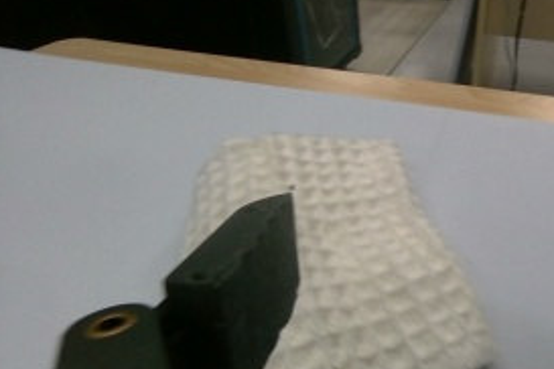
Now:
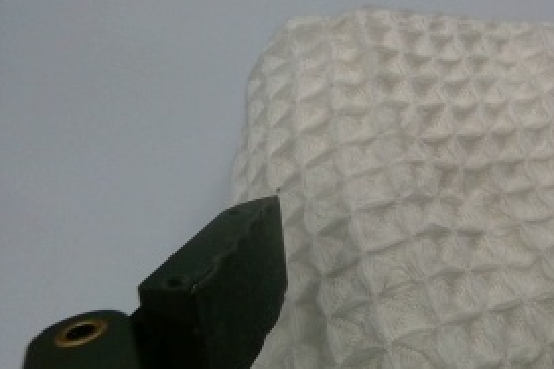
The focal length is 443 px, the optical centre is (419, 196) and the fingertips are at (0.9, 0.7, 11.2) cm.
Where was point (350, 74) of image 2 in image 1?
[260, 170]
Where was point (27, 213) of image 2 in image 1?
[21, 275]
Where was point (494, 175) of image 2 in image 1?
[344, 224]
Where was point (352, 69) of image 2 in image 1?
[262, 168]
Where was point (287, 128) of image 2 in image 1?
[222, 201]
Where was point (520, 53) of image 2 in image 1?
[368, 158]
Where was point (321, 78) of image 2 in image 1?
[243, 173]
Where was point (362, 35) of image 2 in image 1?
[269, 149]
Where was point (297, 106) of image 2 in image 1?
[228, 189]
